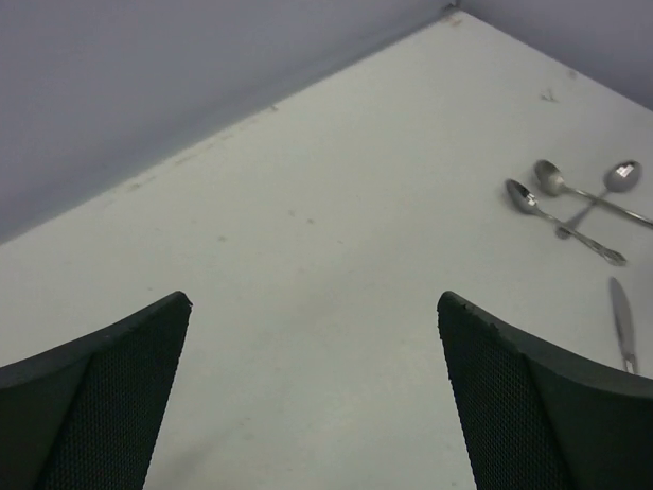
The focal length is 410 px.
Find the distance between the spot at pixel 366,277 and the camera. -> 46.6 cm
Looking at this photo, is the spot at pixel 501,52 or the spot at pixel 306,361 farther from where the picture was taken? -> the spot at pixel 501,52
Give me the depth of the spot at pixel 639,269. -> 46.9 cm
